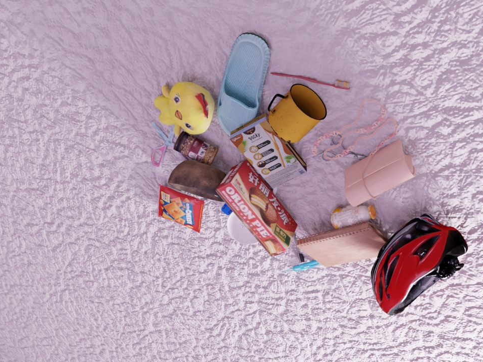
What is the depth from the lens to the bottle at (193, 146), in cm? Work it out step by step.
Edges: (176, 140), (214, 158)
Real span across the line of sight ≈ 11.2 cm
Apparent span = √((214 − 176)² + (158 − 140)²) = 42 px
Focal length ≈ 460 px
Distance = focal length × real span ÷ apparent span = 460 × 11.2 ÷ 42 = 122.7 cm
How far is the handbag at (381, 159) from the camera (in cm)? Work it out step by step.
Edges: (359, 105), (413, 177)
Real span across the line of sight ≈ 20.0 cm
Apparent span = √((413 − 359)² + (177 − 105)²) = 90 px
Distance = focal length × real span ÷ apparent span = 460 × 20.0 ÷ 90 = 102.2 cm
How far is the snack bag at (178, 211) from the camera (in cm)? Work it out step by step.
Edges: (159, 200), (202, 216)
Real span across the line of sight ≈ 13.7 cm
Apparent span = √((202 − 159)² + (216 − 200)²) = 46 px
Distance = focal length × real span ÷ apparent span = 460 × 13.7 ÷ 46 = 137.0 cm
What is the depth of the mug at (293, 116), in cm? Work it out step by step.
Edges: (273, 130), (316, 92)
Real span across the line of sight ≈ 12.7 cm
Apparent span = √((316 − 273)² + (130 − 92)²) = 57 px
Distance = focal length × real span ÷ apparent span = 460 × 12.7 ÷ 57 = 102.5 cm
